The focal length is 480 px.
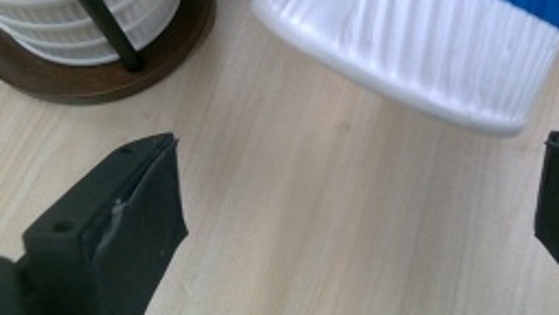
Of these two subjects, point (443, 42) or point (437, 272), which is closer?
point (443, 42)

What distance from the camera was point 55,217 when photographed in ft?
0.23

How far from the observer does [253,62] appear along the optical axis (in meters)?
0.22

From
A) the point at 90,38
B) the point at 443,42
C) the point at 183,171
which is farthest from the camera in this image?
the point at 183,171

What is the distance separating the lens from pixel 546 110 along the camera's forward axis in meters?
0.22

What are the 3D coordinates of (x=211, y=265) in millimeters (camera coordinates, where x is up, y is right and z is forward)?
(-43, -27, 195)

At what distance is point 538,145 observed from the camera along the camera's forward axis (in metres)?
0.21

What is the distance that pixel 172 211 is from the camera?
0.317 feet

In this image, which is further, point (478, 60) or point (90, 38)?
point (90, 38)

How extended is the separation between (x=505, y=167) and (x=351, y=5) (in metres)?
0.15

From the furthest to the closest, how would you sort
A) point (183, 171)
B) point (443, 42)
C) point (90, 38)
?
point (183, 171)
point (90, 38)
point (443, 42)

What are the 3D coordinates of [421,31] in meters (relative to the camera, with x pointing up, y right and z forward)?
(0.023, 0.026, 0.084)

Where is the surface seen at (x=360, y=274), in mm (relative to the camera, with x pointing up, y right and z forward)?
(-48, 33, 195)

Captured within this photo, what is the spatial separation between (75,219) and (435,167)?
0.551 feet

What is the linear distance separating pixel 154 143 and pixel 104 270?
31 millimetres

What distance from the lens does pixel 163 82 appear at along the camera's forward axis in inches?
8.35

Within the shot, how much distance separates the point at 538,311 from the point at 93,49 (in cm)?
21.0

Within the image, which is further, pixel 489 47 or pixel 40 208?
pixel 40 208

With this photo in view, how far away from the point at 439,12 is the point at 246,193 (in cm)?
13.3

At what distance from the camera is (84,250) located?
0.07 m

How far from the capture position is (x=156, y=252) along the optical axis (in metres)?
0.09

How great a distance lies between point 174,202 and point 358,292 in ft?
0.39

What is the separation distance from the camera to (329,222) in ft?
0.66
